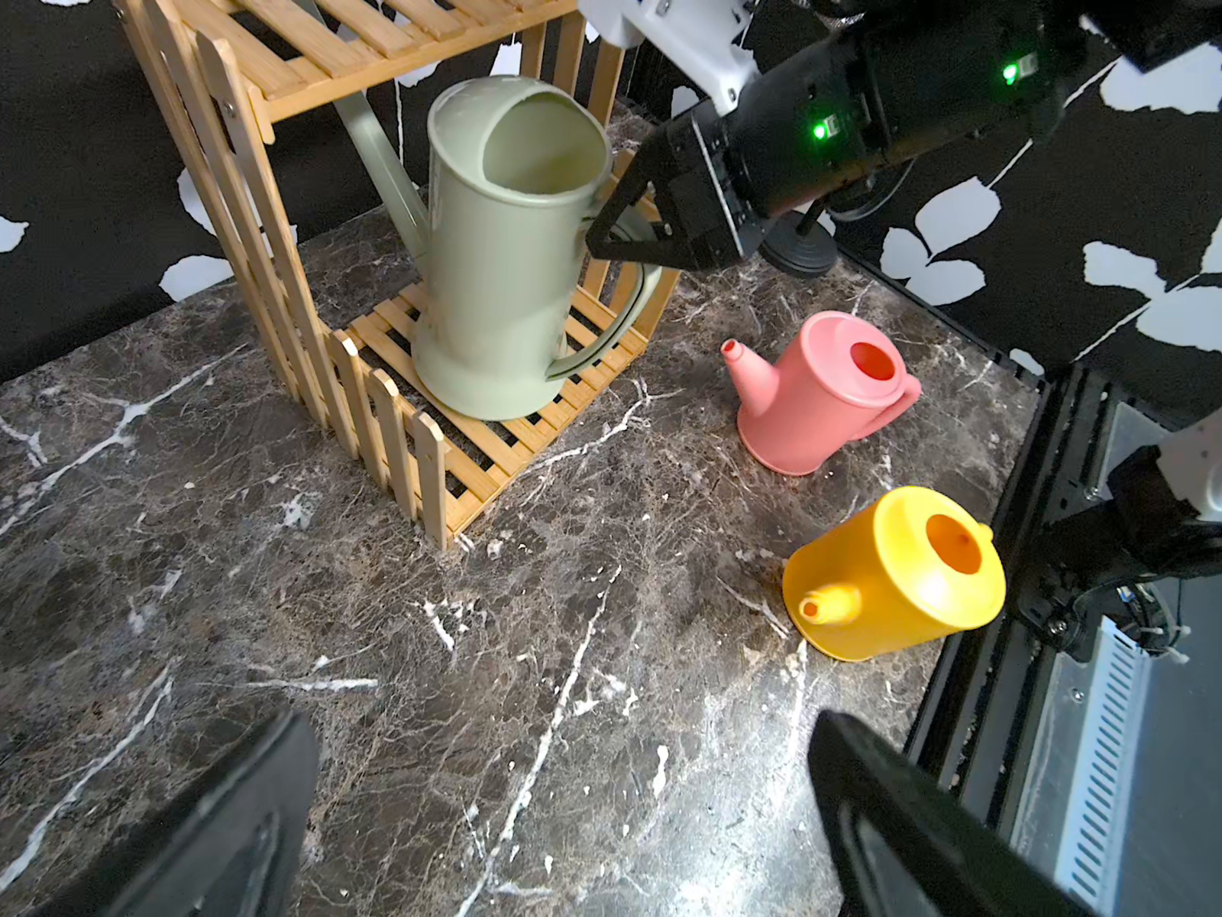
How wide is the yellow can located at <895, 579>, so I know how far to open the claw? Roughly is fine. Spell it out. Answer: ten centimetres
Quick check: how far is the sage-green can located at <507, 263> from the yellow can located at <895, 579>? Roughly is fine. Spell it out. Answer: thirty-two centimetres
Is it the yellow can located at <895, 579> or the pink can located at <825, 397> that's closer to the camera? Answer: the yellow can
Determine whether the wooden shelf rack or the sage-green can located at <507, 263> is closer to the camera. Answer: the wooden shelf rack
